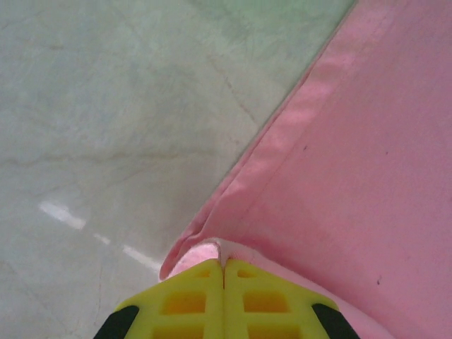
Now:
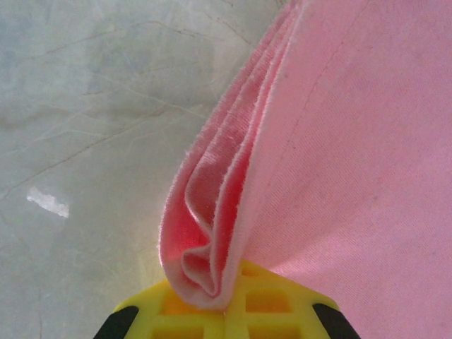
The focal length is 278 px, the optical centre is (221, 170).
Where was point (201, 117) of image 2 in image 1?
[196, 158]
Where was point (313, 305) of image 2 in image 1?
on the gripper
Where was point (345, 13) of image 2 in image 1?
[273, 108]
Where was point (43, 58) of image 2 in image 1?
[120, 129]
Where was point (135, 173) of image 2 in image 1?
[160, 186]
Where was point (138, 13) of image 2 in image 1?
[167, 108]
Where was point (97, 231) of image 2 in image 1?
[136, 217]
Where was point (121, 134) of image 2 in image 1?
[154, 166]
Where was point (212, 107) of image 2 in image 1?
[202, 153]
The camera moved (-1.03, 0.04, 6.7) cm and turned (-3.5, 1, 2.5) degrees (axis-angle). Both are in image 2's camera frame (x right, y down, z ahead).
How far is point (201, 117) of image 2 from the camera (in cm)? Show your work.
Match in image 1: (196, 158)
Lens distortion: small
Without the rotation = (196, 158) rotated by (3.5, -1, -2.5) degrees = (190, 142)
Disparity in y = 142 - 117 = 25 px
Pixels from centre = 142 - 170 = -28 px
Depth = (focal length * move down - pixels from centre * move ahead) / disparity = (278 * 0.04 - (-28) * 6.7) / 25 = (11.12 - (-187.6)) / 25 = 198.72 / 25 = 7.9 cm
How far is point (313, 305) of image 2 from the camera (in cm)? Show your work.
Match in image 1: it moves with the camera, so can't triangulate
Depth ≈ 6.2 cm
